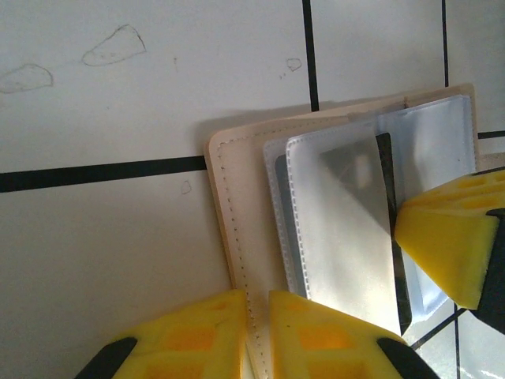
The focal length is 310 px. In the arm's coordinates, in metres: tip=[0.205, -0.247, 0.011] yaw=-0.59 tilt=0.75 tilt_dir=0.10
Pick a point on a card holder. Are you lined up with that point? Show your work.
Card holder: pixel (229, 197)
Where the gripper would land, going straight down: (252, 303)
Gap right in the image ≈ -0.007 m
Gap up in the image ≈ 0.032 m
Image right, in the arm's axes = (cos(yaw), sin(yaw)) = (cos(-0.59), sin(-0.59)) = (0.831, -0.556)
Image up, in the arm's axes = (-sin(yaw), cos(yaw)) = (0.556, 0.831)
Move = gap right × image right + gap up × image up = -0.007 × (0.831, -0.556) + 0.032 × (0.556, 0.831) = (0.012, 0.030) m
New position = tip + move = (0.205, -0.247) + (0.012, 0.030) = (0.217, -0.217) m
Length of the move = √(0.012² + 0.030²) = 0.032 m
Lined up (within 0.02 m)? 0.032 ≥ 0.02, so no
